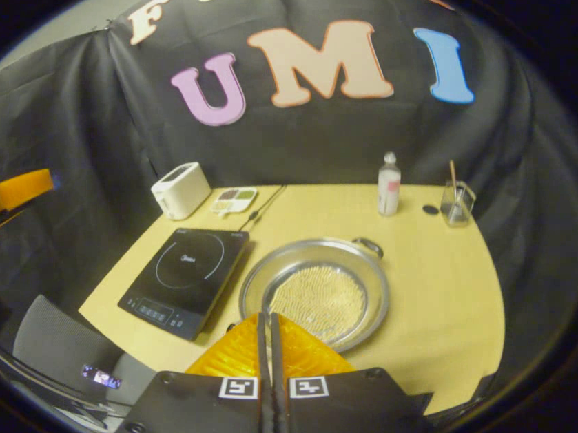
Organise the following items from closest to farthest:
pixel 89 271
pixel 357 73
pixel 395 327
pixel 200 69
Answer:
pixel 395 327 < pixel 357 73 < pixel 200 69 < pixel 89 271

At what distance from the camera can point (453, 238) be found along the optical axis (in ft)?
1.565

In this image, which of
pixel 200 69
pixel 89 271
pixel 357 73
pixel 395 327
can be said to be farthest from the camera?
pixel 89 271

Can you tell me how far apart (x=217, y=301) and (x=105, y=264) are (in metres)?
0.721

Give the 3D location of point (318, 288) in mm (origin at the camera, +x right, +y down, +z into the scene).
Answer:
(66, 171, 444)

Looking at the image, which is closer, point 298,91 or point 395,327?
point 395,327

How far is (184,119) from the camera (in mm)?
729

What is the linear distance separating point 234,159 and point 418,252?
0.728 metres

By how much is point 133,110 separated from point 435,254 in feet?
4.241

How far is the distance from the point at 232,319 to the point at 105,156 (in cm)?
94.1

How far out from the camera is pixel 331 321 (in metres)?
0.371

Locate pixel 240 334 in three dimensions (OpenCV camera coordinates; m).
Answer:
(-0.024, 0.072, 0.102)

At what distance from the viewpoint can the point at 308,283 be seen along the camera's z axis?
45.9 cm

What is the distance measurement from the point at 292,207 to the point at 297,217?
0.228 feet

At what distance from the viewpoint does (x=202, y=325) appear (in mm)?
359

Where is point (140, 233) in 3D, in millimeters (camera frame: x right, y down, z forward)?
(-749, 95, 938)

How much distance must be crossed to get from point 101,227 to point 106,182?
233 millimetres

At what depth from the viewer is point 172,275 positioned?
0.477 metres

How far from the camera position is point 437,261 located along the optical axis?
43.4 cm

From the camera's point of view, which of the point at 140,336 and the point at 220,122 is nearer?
the point at 140,336

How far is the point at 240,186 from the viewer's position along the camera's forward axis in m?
0.916

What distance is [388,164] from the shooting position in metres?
0.525
